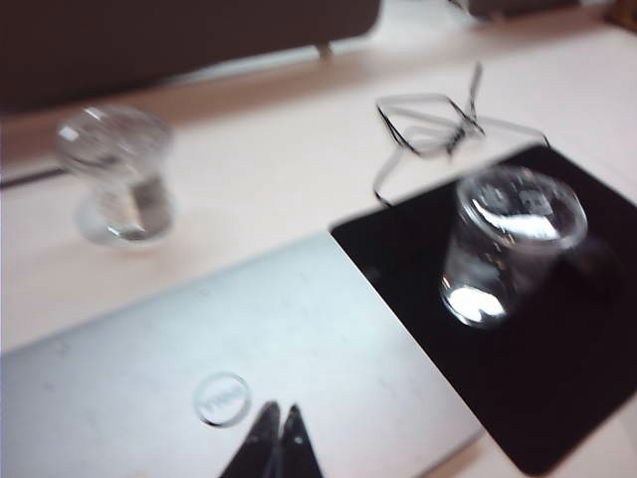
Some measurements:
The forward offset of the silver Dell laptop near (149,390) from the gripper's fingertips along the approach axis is 0.177 m.
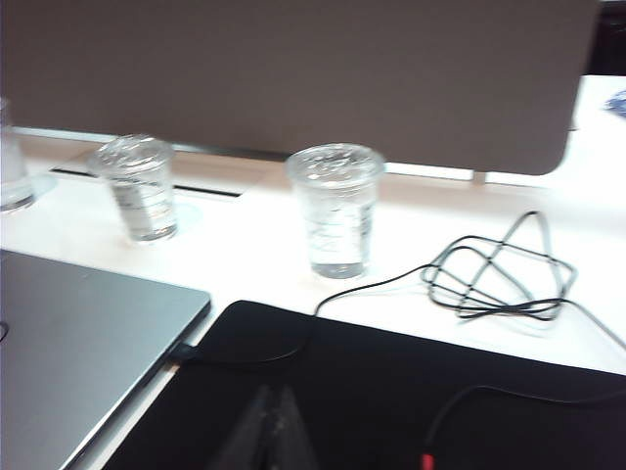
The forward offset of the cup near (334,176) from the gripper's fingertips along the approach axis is 0.305 m.
